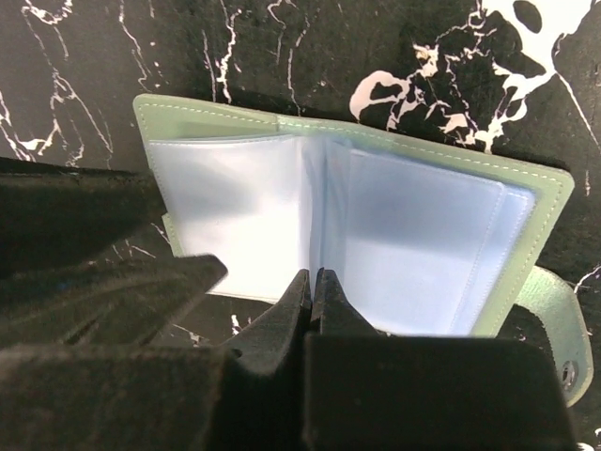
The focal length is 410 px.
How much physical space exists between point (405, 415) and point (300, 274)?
4.17 inches

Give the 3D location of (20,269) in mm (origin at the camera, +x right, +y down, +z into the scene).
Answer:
(-105, 17, 162)

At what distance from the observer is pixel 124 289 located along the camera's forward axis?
12.6cm

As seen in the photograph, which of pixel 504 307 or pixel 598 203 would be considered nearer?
pixel 598 203

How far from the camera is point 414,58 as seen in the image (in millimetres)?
122

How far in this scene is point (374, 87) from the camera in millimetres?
133

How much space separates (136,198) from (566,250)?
0.165 meters

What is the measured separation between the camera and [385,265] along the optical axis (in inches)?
6.90

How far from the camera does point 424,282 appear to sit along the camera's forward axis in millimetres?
172

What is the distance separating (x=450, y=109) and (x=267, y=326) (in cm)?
8.8

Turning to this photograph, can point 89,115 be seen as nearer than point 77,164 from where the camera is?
Yes

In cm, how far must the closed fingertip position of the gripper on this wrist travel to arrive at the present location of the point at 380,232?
3.6

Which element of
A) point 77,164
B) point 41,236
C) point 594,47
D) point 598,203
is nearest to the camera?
point 594,47

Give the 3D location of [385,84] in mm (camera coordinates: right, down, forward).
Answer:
(28, -46, 130)

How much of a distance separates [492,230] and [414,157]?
0.133ft

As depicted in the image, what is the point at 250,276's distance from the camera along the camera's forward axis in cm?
20.7

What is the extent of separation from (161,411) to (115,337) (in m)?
0.112

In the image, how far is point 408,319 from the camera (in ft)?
0.620

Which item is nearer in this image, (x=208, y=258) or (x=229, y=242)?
(x=208, y=258)

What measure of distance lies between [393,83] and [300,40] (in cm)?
3.4

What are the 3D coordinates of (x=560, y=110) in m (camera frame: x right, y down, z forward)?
(0.076, -0.034, 0.112)

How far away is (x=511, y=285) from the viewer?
15.5cm

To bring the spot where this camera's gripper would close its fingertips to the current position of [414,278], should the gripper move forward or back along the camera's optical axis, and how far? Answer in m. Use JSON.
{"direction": "forward", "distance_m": 0.024}

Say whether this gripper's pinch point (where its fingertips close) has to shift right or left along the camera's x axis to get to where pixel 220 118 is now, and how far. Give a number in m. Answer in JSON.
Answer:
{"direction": "left", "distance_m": 0.037}

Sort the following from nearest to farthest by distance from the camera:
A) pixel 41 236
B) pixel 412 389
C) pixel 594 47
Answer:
pixel 412 389
pixel 594 47
pixel 41 236

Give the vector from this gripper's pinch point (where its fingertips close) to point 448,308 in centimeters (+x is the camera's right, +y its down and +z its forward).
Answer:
(6.0, 1.8, 2.6)

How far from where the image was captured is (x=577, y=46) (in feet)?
0.333
